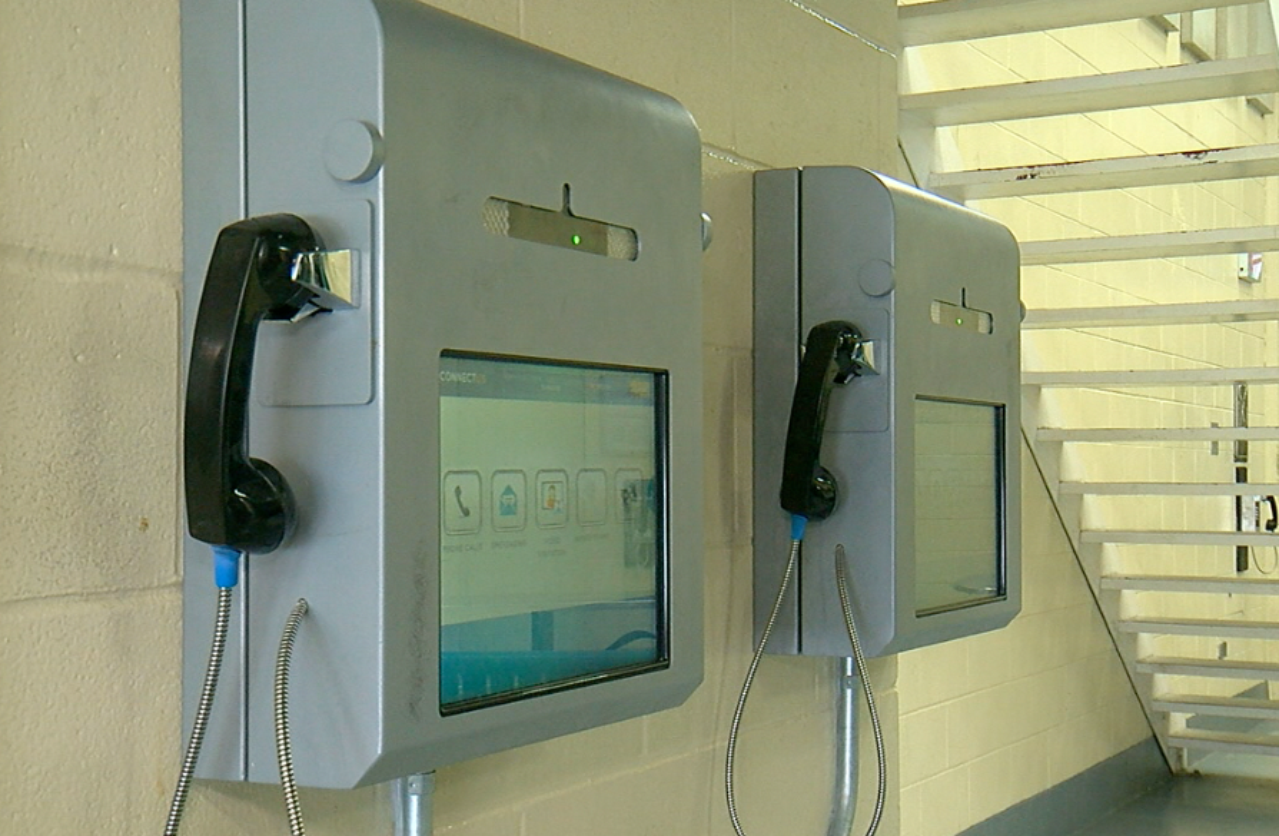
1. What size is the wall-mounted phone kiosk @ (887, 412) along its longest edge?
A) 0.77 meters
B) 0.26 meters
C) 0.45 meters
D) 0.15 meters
C
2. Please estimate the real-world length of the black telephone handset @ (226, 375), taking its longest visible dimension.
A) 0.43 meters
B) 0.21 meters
B
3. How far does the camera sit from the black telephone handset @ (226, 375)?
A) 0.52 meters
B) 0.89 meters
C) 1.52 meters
C
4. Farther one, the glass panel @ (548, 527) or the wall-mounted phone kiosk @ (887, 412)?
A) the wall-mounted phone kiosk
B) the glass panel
A
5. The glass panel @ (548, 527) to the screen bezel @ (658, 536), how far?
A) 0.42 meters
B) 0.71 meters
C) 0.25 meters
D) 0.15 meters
D
